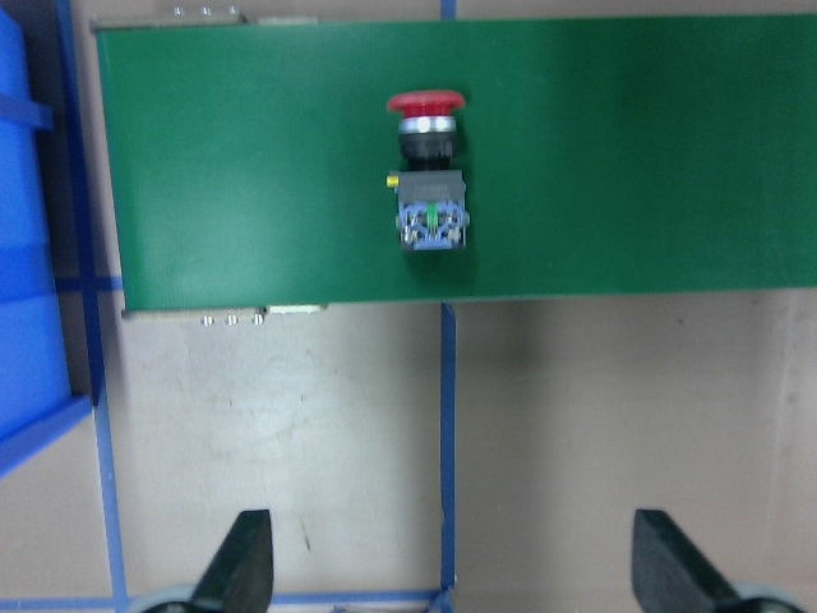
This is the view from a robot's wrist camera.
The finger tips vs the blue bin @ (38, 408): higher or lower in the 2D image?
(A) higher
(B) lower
B
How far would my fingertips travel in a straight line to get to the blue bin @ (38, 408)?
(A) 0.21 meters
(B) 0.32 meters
B
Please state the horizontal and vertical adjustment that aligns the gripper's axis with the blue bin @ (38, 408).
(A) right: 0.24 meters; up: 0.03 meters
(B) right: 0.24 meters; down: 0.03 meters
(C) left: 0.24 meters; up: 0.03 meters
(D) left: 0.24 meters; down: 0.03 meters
D
